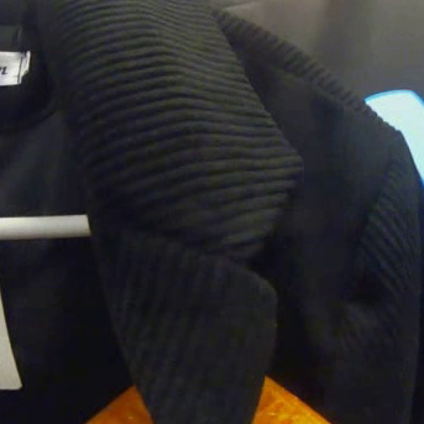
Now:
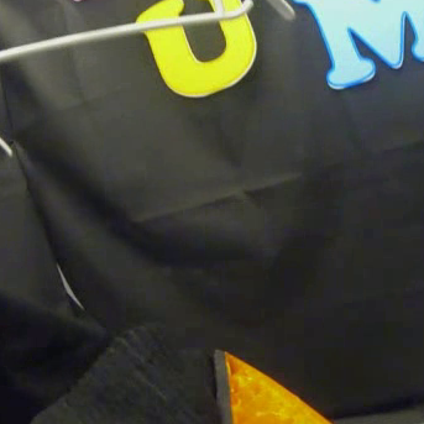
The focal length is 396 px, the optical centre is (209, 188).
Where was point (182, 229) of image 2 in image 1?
hidden
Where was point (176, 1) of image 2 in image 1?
hidden
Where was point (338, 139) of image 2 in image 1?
hidden
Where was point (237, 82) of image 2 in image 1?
hidden
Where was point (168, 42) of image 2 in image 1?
hidden
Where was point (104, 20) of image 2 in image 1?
hidden
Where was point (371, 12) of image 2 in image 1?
out of view
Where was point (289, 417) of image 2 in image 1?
on the gripper
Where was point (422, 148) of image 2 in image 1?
out of view
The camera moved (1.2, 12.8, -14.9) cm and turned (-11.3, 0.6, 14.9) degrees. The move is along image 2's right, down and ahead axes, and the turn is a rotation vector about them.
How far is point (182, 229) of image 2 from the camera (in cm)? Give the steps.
In image 1: hidden, so can't triangulate
Depth by eye ≈ 90.9 cm
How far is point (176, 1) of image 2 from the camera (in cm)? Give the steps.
In image 1: hidden, so can't triangulate
Depth by eye ≈ 85.4 cm
